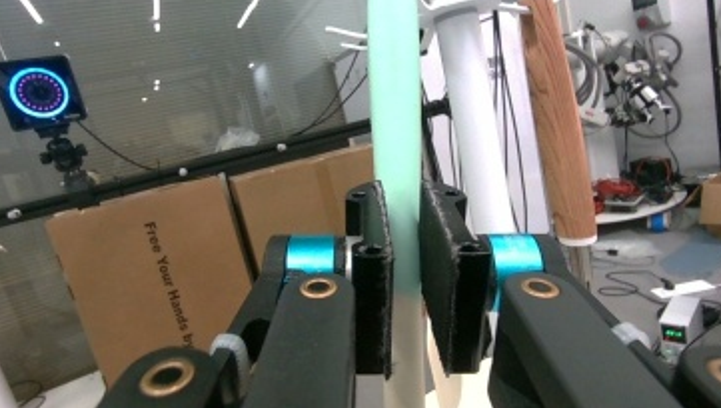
How far is pixel (42, 293) located from pixel (220, 109)? Answer in meters. Leave out the unit.
Answer:
1.36
How far is pixel (670, 101) located from pixel (340, 5)? Answer in meters. Leave out the unit.
Answer:
2.24
How far is pixel (162, 127) located from pixel (610, 119)? Answer in meters. Leave out the unit.
Answer:
2.64
quick q: pixel (42, 293) farther from cam than pixel (670, 101)? True or false?
Answer:
false
Pixel (610, 119) — depth? Answer in meters. Leave out the unit.
Answer:
2.57
Give me the depth of pixel (340, 5). Answer in meters. Leave out the unit.
Answer:
2.89
Depth to pixel (220, 109), please. Answer in meters. Leave out the unit.
Answer:
2.65
